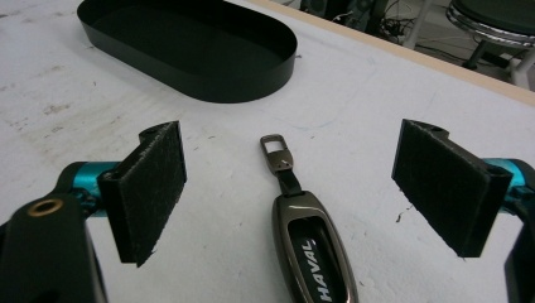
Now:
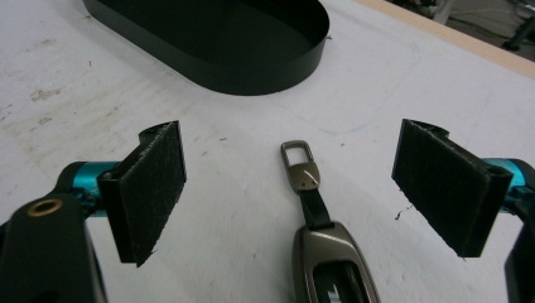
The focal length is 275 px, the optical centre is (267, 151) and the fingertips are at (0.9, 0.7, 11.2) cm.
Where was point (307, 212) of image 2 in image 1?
[283, 186]
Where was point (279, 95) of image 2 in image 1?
[258, 102]
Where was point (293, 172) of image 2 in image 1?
[271, 158]
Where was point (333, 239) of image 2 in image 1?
[305, 203]
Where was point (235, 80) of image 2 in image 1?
[220, 89]
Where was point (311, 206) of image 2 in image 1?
[286, 181]
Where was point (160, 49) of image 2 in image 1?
[156, 69]
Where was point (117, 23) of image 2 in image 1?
[118, 50]
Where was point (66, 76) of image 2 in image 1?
[74, 94]
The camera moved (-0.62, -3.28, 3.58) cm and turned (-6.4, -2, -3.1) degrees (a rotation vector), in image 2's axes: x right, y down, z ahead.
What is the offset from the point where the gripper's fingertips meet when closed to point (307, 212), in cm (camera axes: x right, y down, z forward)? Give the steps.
In image 1: (283, 186)
Lens distortion: small
Corrected for the turn = (283, 186) rotated by (6.4, 2, 3.1) degrees = (291, 156)
Parallax in y = 156 − 212 = -56 px
Pixels from centre = 156 − 151 = 5 px
Depth = (focal length × move down − pixels from centre × move ahead) ÷ parallax = (275 × (-3.28) − 5 × 3.58) ÷ (-56) = (-902 − 17.9) ÷ (-56) = -919.9 ÷ (-56) = 16.4 cm
Right of the camera = (x − centre x) × depth ÷ focal length = (307 − 267) × 16.4 ÷ 275 = 2.4 cm
Down from the camera = (y − centre y) × depth ÷ focal length = (212 − 151) × 16.4 ÷ 275 = 3.6 cm
Offset = (right, down, depth) − fingertips = (2.4, 3.6, 16.4) − (0.9, 0.7, 11.2) = (1.5, 2.9, 5.2) cm
Between the fingers? no
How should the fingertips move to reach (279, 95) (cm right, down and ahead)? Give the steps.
In image 1: (258, 102)
Lens distortion: small
Corrected for the turn = (258, 102) rotated by (6.4, 2, 3.1) degrees = (271, 69)
Parallax in y = 69 − 95 = -26 px
Pixels from centre = 69 − 151 = -82 px
Depth = (focal length × move down − pixels from centre × move ahead) ÷ parallax = (275 × (-3.28) − (-82) × 3.58) ÷ (-26) = (-902 − (-293.56)) ÷ (-26) = -608.44 ÷ (-26) = 23.4 cm
Right of the camera = (x − centre x) × depth ÷ focal length = (279 − 267) × 23.4 ÷ 275 = 1.0 cm
Down from the camera = (y − centre y) × depth ÷ focal length = (95 − 151) × 23.4 ÷ 275 = -4.8 cm
Offset = (right, down, depth) − fingertips = (1.0, -4.8, 23.4) − (0.9, 0.7, 11.2) = (0.1, -5.5, 12.2) cm
Between the fingers? no
